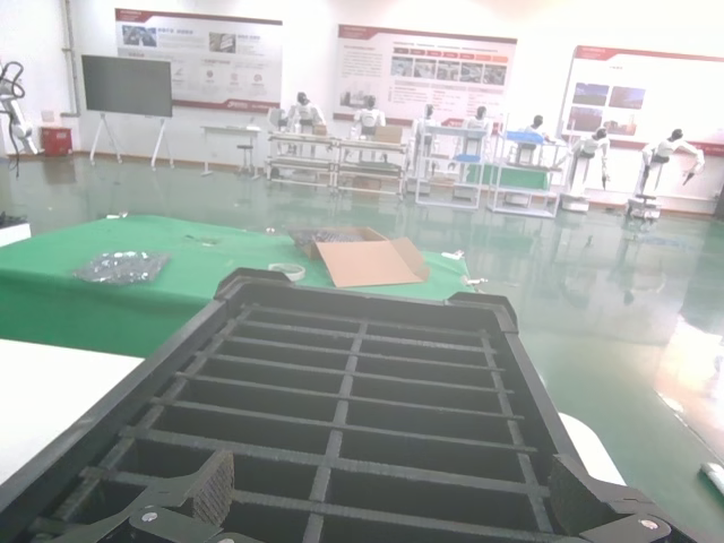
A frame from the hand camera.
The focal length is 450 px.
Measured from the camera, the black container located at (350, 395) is 0.39 metres away.
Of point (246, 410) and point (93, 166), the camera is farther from point (93, 166).
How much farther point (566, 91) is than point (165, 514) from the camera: 5.79 metres.
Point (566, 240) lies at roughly 4.89 metres from the camera.
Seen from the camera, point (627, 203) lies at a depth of 6.03 metres.
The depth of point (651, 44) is 5.61 metres.
